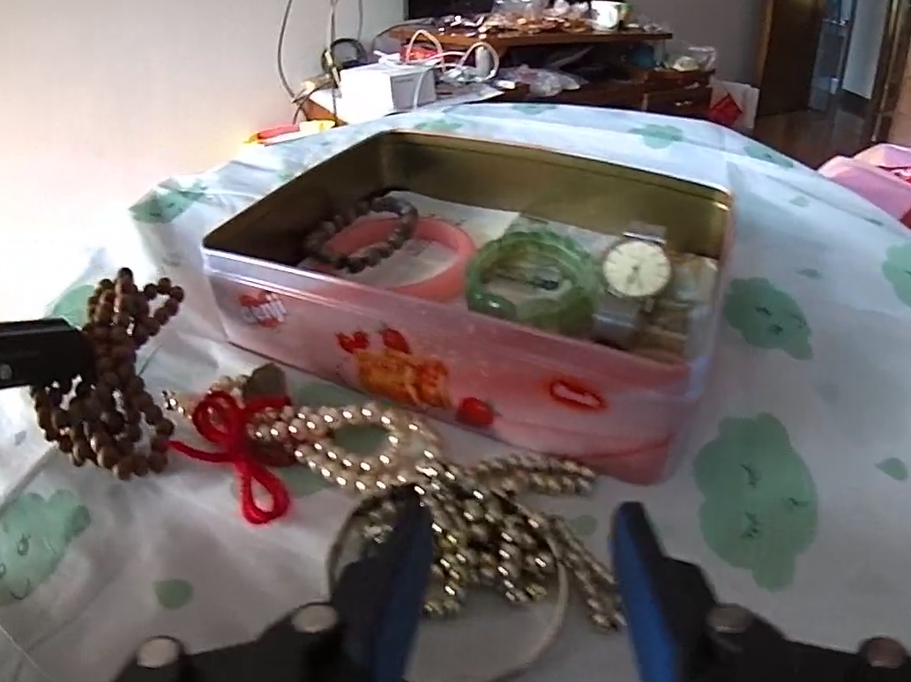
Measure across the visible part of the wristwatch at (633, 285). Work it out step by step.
Physical span ≈ 2.6 cm
Endpoints: (601, 281), (664, 289)
Span in the image = √((664 − 601)² + (289 − 281)²) = 64 px
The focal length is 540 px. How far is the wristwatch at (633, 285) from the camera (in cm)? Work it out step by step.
Depth = focal length × physical span ÷ span in the image = 540 × 2.6 ÷ 64 = 21.9 cm
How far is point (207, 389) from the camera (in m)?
0.189
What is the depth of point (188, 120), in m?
1.153
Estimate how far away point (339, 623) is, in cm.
7.3
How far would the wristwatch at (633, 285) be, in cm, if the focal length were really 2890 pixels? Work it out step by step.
Depth = focal length × physical span ÷ span in the image = 2890 × 2.6 ÷ 64 = 117.4 cm
